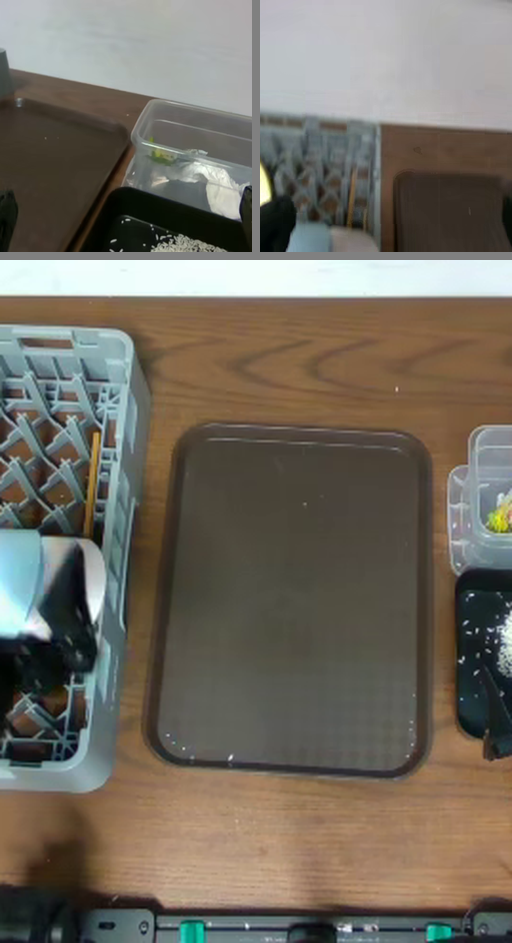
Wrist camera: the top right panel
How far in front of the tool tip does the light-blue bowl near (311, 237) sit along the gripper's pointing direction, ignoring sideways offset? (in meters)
0.111 meters
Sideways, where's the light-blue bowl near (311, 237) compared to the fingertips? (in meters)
left 0.101 meters
